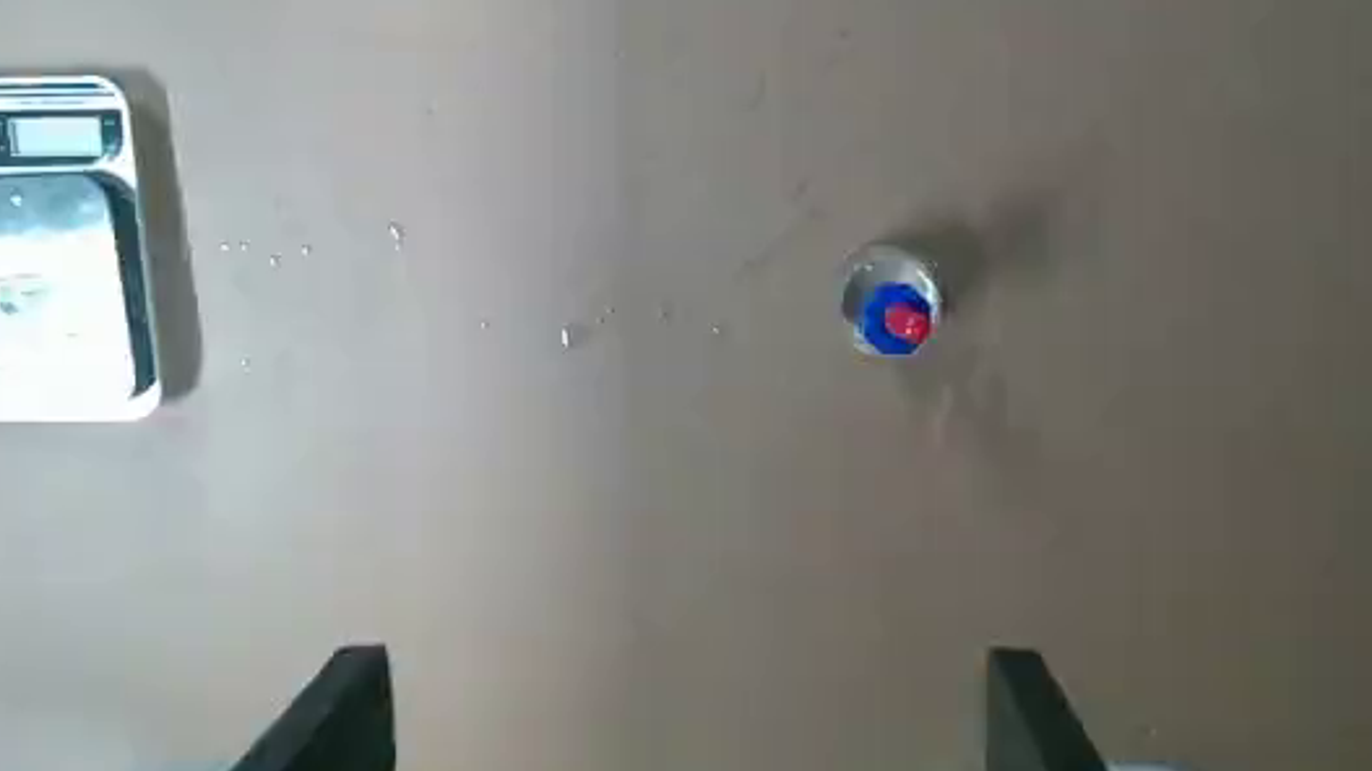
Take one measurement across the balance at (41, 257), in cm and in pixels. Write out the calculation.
Actual size: about 20.4 cm
Edges: (41, 74), (41, 420)
Apparent size = 420 - 74 = 346 px
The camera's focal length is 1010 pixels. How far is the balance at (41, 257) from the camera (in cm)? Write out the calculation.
Distance = focal length * actual size / apparent size = 1010 * 20.4 / 346 = 59.5 cm
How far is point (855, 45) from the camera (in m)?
0.575
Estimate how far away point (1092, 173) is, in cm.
58.3
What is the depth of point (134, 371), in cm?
59.0
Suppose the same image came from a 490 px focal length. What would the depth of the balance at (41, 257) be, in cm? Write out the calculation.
Distance = focal length * actual size / apparent size = 490 * 20.4 / 346 = 28.9 cm
